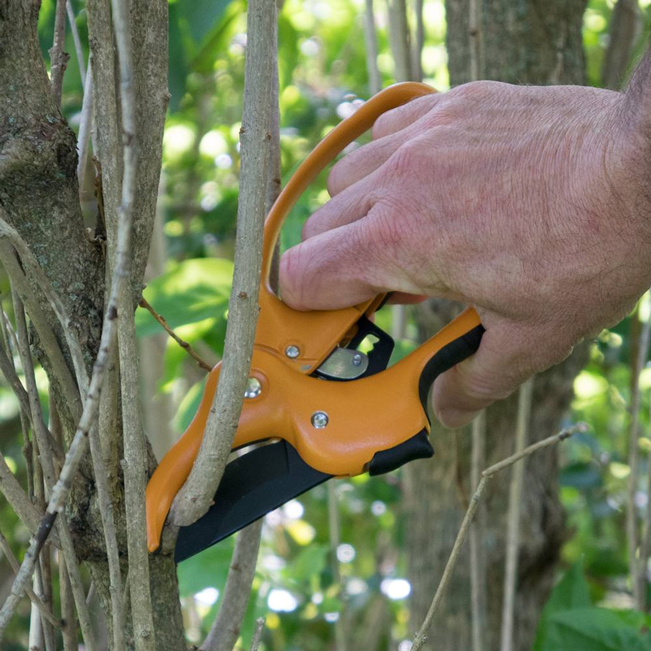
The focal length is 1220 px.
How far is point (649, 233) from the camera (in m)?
0.43
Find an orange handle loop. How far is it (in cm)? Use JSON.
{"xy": [329, 155], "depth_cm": 48.7}
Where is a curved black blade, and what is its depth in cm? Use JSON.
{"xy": [249, 494], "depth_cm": 44.0}
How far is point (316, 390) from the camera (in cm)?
45.6
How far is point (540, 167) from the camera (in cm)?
43.7
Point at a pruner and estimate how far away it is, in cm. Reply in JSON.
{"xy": [312, 388], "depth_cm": 45.7}
